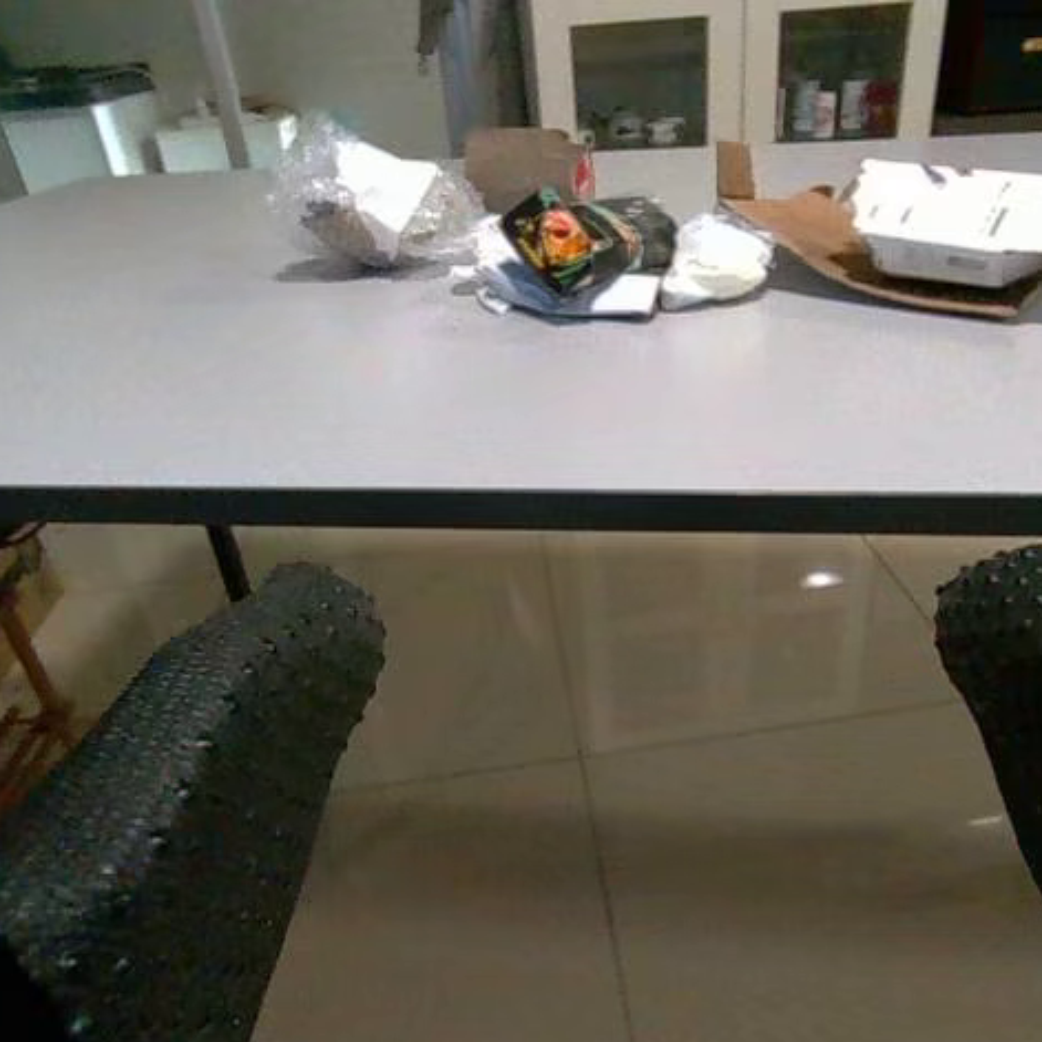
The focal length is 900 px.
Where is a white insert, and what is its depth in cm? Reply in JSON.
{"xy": [950, 211], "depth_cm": 41.1}
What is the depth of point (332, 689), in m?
0.089
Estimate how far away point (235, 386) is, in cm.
38.1
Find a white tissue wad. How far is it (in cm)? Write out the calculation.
Position in the image: (711, 259)
Opposite edges: (673, 256), (761, 285)
Size in pixels = √((761 − 673)² + (285 − 256)²) = 93 px
Actual size ≈ 4.5 cm
Depth = focal length × actual size / size in pixels = 900 × 4.5 / 93 = 43.5 cm
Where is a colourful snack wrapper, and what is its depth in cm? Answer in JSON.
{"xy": [578, 235], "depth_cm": 40.8}
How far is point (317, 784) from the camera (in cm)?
8.5
